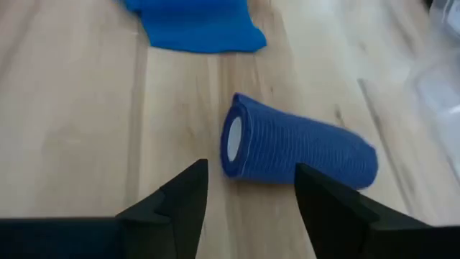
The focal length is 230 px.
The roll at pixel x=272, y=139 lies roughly 0.9 in from the fingertips.
